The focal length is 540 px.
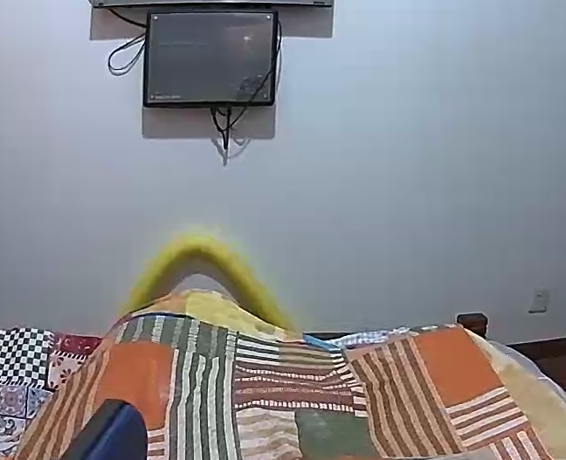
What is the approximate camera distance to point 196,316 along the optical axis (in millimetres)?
970

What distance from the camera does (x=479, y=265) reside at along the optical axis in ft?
6.07

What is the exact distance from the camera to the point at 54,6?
149.9 centimetres

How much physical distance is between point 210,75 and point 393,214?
750 millimetres

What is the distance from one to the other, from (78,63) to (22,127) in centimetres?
27.1

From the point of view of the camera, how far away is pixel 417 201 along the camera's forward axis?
1766 mm

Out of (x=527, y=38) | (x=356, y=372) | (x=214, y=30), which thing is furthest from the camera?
(x=527, y=38)

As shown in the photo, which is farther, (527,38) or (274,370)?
(527,38)

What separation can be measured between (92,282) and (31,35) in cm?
82.4

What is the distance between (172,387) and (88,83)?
3.699ft

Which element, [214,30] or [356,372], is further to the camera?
[214,30]

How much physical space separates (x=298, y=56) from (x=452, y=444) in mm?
1276

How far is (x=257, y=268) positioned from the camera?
1.75 metres

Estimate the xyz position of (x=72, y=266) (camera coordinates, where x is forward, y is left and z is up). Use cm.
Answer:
(167.2, 69.9, -11.3)

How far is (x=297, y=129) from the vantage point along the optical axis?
167.0 cm

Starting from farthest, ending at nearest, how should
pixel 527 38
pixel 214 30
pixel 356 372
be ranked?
pixel 527 38 → pixel 214 30 → pixel 356 372

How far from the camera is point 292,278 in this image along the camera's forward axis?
5.816ft

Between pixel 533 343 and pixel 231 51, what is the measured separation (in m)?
1.58

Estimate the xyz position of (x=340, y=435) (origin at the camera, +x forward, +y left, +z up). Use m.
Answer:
(0.694, -0.072, -0.280)

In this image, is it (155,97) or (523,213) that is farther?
(523,213)

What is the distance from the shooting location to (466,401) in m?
0.75

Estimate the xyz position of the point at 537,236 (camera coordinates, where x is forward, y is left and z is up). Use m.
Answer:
(1.854, -0.950, -0.021)

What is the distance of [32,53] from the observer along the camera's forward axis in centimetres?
152.1
